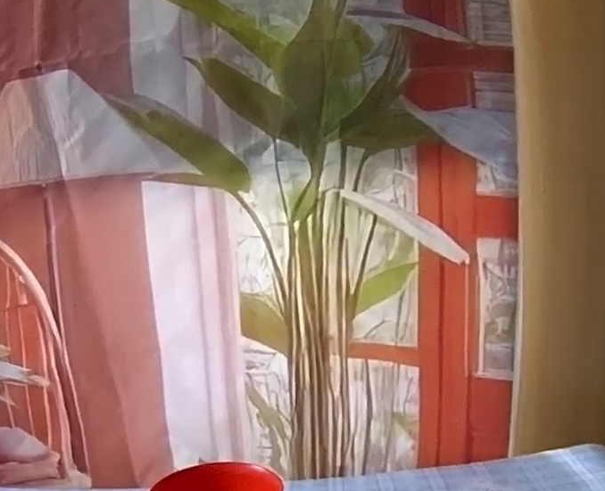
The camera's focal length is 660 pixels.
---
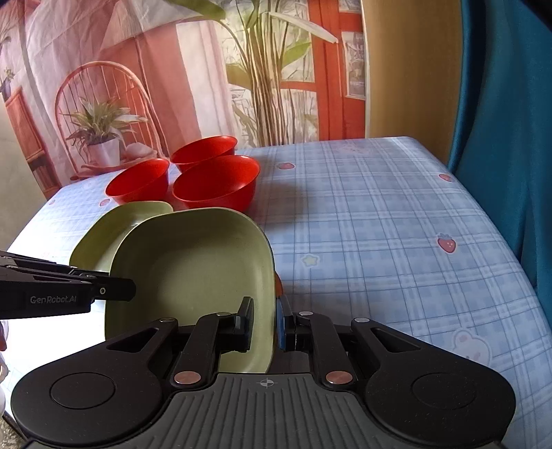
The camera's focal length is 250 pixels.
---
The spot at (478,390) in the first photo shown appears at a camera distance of 704 mm.
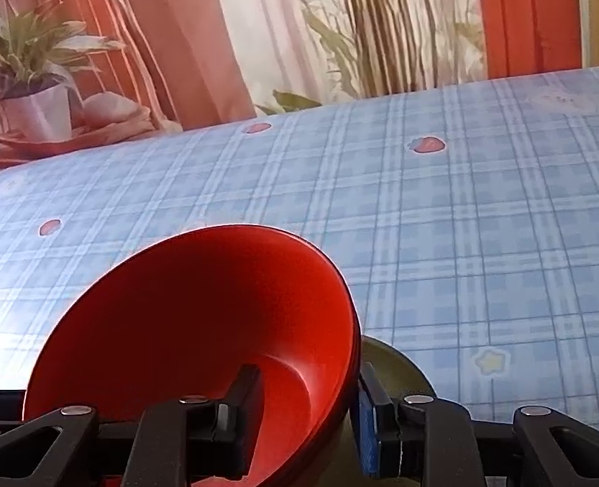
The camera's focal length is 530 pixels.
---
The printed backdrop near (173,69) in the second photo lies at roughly 481 mm from the camera.
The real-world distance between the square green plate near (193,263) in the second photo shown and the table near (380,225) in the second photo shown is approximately 217 mm.
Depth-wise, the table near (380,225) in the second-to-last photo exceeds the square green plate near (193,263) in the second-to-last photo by 94 mm.
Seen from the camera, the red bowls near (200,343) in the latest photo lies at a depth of 186 mm.
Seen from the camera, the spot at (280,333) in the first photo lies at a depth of 723 mm.
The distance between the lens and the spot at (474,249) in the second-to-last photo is 230 mm.
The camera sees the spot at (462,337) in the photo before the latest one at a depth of 166 mm.
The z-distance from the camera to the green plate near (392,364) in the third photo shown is 195 mm.
